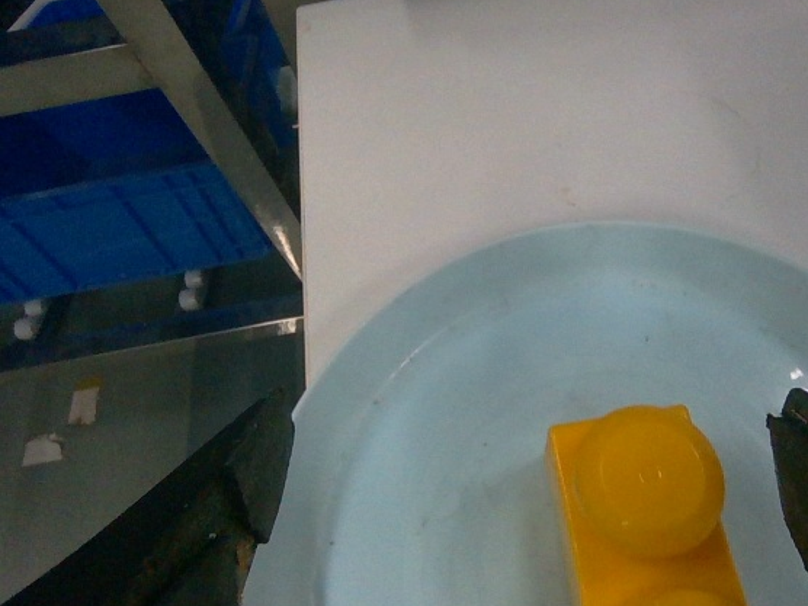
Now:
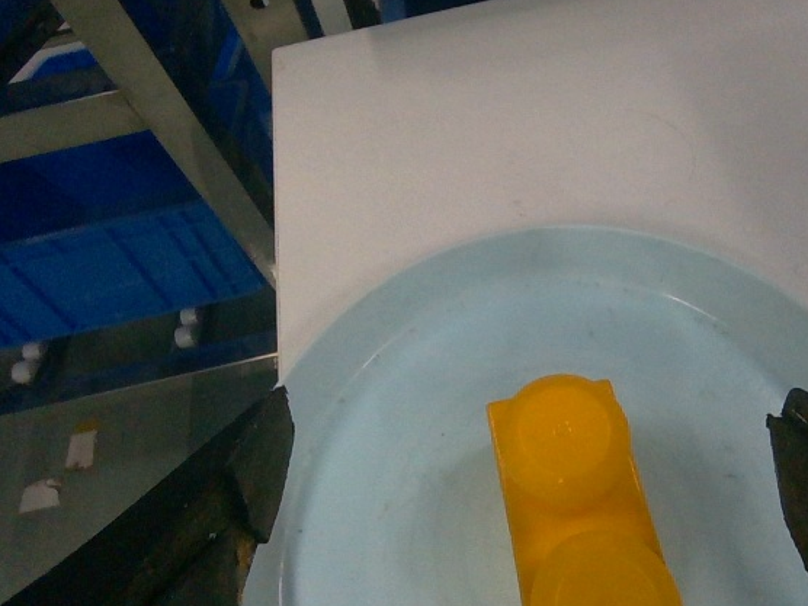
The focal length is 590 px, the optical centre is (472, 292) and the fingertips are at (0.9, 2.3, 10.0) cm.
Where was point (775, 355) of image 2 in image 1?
out of view
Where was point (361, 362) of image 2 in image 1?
[397, 362]
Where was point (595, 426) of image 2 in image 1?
[688, 474]
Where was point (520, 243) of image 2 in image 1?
[572, 239]
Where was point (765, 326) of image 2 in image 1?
out of view
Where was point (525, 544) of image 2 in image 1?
[597, 589]
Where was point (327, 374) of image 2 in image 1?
[362, 373]
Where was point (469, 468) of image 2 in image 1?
[513, 482]
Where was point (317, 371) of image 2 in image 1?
[351, 370]
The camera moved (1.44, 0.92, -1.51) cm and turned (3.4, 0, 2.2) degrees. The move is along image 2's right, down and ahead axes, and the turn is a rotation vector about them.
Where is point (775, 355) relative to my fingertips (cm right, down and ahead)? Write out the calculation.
Same point in image 1: out of view, so can't triangulate
Depth ≈ 17.1 cm
Right of the camera = (x − centre x) × depth / focal length = (775 − 472) × 17.1 / 590 = 8.8 cm
Down from the camera = (y − centre y) × depth / focal length = (355 − 292) × 17.1 / 590 = 1.8 cm
From the fingertips = (right, down, depth) − fingertips = (8.8, 1.8, 17.1) − (0.9, 2.3, 10.0) = (7.9, -0.5, 7.1) cm
Would the fingertips close on that exact spot? no
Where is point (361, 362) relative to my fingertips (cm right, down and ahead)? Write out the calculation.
Same point in image 1: (397, 362)
Lens distortion: small
Corrected for the turn = (397, 362) rotated by (-3.4, 0, -2.2) degrees = (400, 401)
Parallax in x = 400 − 361 = 39 px
Pixels from centre = 400 − 472 = -72 px
Depth = (focal length × move right − pixels from centre × move ahead) / parallax = (590 × 1.44 − (-72) × (-1.51)) / 39 = (849.6 − 108.72) / 39 = 740.88 / 39 = 19.0 cm
Right of the camera = (x − centre x) × depth / focal length = (361 − 472) × 19.0 / 590 = -3.6 cm
Down from the camera = (y − centre y) × depth / focal length = (362 − 292) × 19.0 / 590 = 2.3 cm
From the fingertips = (right, down, depth) − fingertips = (-3.6, 2.3, 19.0) − (0.9, 2.3, 10.0) = (-4.5, 0.0, 9.0) cm
Would the fingertips close on that exact spot? no
